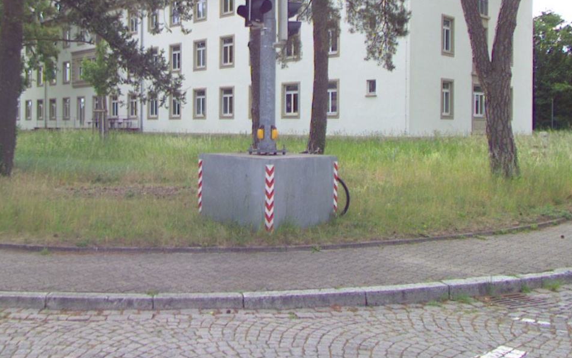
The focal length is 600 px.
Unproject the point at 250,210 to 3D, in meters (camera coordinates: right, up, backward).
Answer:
(-0.47, -0.40, -7.91)

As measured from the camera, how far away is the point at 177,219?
27.0 feet

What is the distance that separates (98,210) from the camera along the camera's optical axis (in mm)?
8473

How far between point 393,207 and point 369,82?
2512cm

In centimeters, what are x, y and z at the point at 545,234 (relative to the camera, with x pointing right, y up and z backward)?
(356, -72, -914)

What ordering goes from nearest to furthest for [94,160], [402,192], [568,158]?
[402,192] → [568,158] → [94,160]

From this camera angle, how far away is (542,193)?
11.7 meters

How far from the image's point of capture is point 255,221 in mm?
7845

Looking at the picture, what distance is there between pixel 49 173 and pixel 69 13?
3634 millimetres

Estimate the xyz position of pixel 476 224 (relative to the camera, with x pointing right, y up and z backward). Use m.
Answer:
(2.66, -0.60, -9.13)

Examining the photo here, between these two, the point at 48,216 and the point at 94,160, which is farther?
the point at 94,160

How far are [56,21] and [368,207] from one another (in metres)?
7.83

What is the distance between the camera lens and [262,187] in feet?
25.5

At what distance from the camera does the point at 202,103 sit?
44.0 m

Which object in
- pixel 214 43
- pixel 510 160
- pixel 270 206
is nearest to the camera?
pixel 270 206

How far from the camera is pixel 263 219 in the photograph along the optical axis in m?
7.72

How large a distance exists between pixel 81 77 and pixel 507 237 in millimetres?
20523

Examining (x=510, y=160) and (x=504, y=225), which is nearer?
(x=504, y=225)

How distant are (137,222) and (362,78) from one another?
92.3ft

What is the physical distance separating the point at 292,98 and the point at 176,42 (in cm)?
1243

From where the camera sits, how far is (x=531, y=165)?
13921 millimetres

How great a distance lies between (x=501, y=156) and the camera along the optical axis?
13258 millimetres

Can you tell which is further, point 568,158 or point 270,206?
point 568,158
